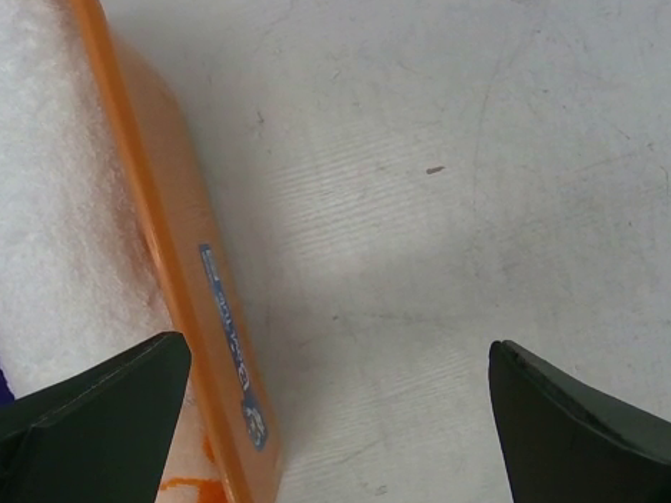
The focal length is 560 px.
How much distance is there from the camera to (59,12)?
241 millimetres

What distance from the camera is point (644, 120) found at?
0.377 m

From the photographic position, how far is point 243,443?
28.7 cm

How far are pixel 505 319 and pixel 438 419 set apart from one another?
0.086m

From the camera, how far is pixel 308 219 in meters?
0.395

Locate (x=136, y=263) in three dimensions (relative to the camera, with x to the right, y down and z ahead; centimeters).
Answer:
(-9.0, 0.6, 25.8)

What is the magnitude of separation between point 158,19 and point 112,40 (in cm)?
17.5

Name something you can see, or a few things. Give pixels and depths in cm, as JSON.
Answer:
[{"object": "orange basket", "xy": [142, 206], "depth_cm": 23.0}, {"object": "white rolled towel", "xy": [13, 180], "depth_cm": 23.3}]

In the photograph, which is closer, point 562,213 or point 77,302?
point 77,302

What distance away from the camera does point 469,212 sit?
0.387 m

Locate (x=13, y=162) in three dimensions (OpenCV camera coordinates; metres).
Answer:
(-0.130, -0.036, 0.233)

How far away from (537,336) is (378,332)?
0.365 ft

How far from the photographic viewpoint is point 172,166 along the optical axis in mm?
295

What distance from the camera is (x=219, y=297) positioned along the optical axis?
0.318m

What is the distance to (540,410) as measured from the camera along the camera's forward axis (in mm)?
105

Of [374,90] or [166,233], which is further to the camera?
[374,90]

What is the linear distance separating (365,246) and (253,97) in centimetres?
12.8
